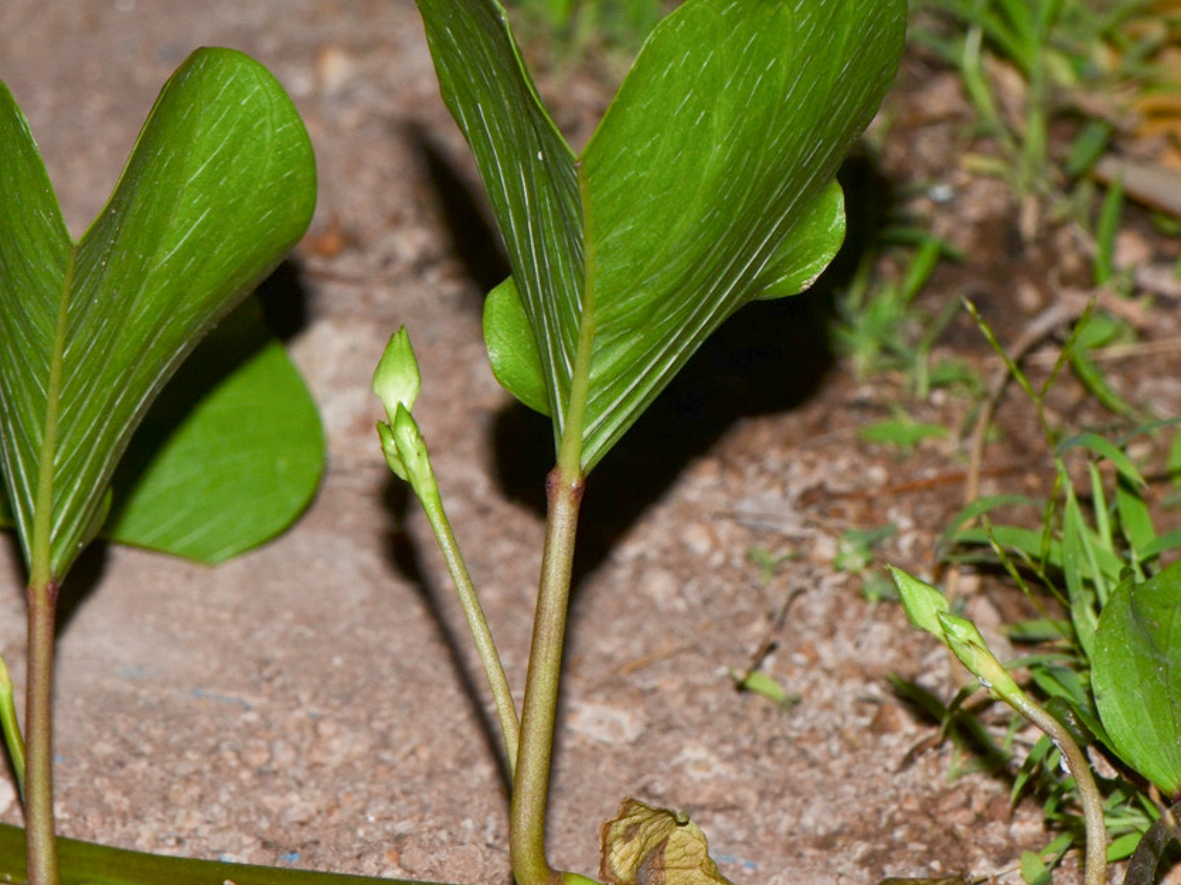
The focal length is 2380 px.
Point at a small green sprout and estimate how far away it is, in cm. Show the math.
Position in the image: (428, 494)
Endpoints: (390, 339), (514, 772)
Size in the image = √((514 − 390)² + (772 − 339)²) = 450 px
True size ≈ 4.7 cm
Depth = focal length × true size / size in the image = 2380 × 4.7 / 450 = 24.9 cm
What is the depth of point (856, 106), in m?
0.239
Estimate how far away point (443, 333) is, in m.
0.356
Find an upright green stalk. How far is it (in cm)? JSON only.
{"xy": [541, 703], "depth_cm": 24.2}
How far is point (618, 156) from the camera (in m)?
0.231
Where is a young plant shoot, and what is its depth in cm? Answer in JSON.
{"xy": [645, 244], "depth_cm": 23.6}
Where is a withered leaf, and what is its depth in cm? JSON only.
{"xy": [698, 880], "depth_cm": 26.0}
